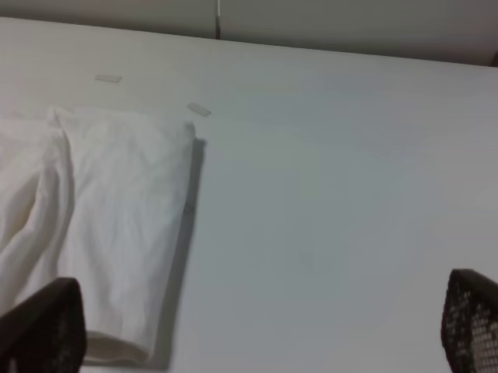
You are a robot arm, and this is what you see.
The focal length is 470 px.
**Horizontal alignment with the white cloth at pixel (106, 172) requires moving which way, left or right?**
left

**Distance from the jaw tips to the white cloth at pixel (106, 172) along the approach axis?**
301 mm

